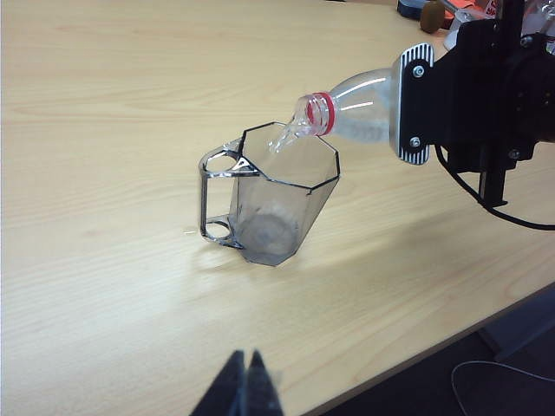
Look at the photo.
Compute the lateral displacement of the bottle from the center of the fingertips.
0.056 meters right
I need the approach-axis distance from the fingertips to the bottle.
0.226 meters
